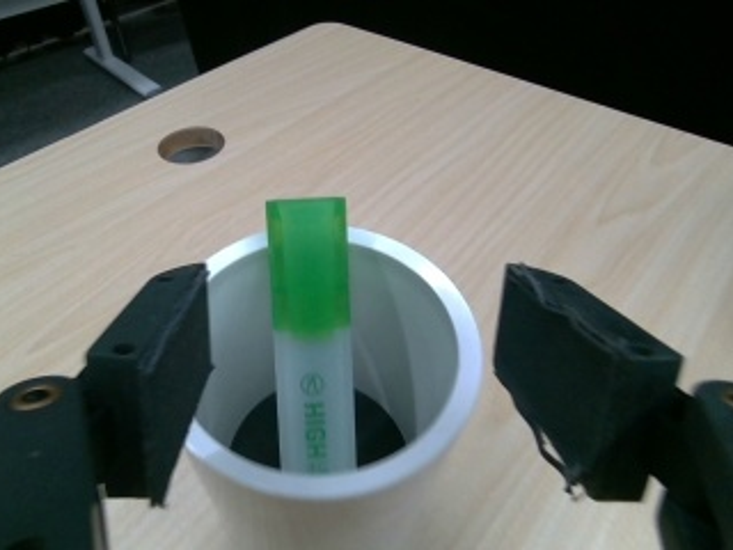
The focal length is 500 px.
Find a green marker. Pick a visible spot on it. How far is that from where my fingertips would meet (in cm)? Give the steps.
Where the fingertips would meet: at (354, 308), depth ≈ 11.4 cm
Green marker: at (305, 221), depth ≈ 13.0 cm
Forward = object depth − fingertip depth = 13.0 − 11.4 = 1.6 cm
Right of the fingertips ≈ -1.1 cm
Down from the fingertips ≈ -2.2 cm
Distance = √(forward² + right² + down²) = √(1.6² + (-1.1)² + (-2.2)²) = 2.9 cm
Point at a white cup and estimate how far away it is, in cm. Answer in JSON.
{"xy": [418, 358], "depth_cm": 16.7}
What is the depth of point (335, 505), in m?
0.109
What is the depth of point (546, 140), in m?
0.367
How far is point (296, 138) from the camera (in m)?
0.374
